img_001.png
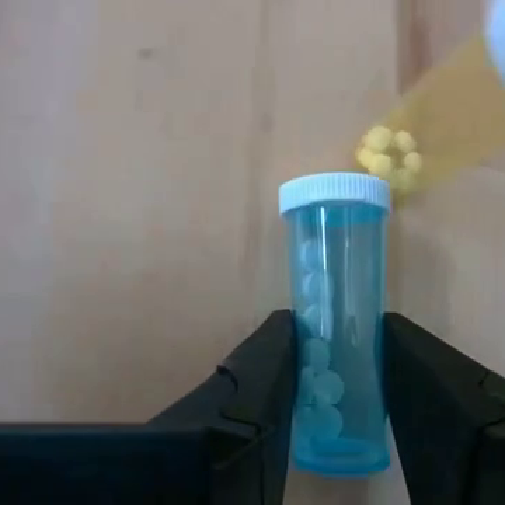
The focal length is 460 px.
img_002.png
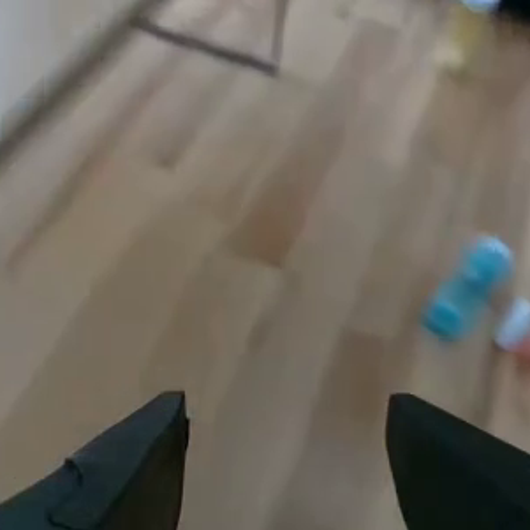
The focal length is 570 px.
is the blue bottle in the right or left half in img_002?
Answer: right
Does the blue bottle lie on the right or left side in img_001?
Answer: right
